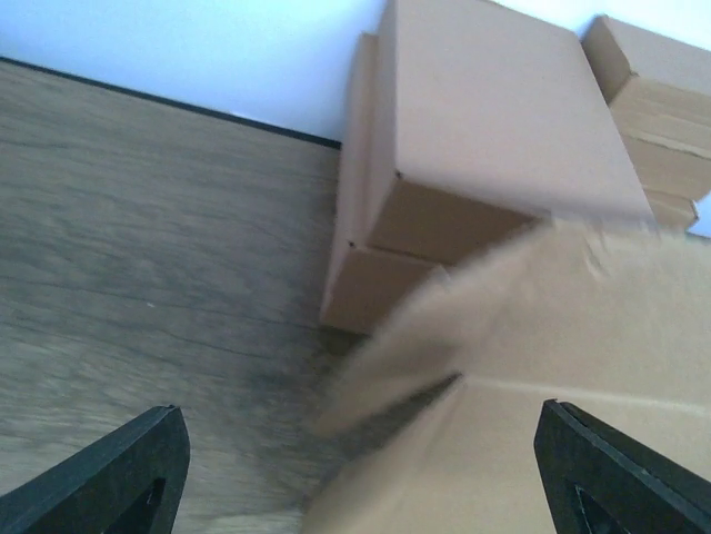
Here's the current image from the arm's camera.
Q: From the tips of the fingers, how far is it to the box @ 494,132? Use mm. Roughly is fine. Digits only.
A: 239
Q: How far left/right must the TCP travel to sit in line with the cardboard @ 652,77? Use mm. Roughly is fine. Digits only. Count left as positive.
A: -240
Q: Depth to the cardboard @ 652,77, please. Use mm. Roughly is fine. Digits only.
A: 354
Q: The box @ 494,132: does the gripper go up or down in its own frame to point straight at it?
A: up
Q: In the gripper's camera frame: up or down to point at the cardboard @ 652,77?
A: up
